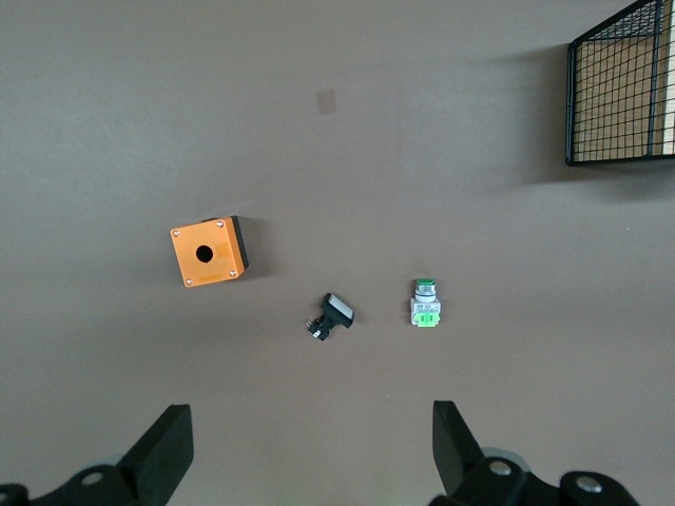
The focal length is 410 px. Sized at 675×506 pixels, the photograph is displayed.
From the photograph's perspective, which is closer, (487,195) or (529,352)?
(487,195)

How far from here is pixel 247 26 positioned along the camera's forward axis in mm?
520

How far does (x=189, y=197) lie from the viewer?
22.08 inches

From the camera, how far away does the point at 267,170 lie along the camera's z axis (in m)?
0.554

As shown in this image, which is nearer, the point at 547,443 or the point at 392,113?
the point at 392,113

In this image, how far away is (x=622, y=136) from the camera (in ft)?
1.620

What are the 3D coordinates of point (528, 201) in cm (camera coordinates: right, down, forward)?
(26.0, -7.7, 56.2)

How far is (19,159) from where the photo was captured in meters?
0.551

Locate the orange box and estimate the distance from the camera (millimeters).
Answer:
[209,252], 518 millimeters

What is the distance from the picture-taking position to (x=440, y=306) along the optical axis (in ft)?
1.936

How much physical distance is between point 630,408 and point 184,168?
748 millimetres

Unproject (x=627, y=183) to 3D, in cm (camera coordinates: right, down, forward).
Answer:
(39.4, -10.1, 55.7)

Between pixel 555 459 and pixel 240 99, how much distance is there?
2.335ft

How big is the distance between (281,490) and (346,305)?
1.072ft

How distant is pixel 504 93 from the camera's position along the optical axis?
53.5cm

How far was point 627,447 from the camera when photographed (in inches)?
24.92

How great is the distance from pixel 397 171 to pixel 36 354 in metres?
0.594
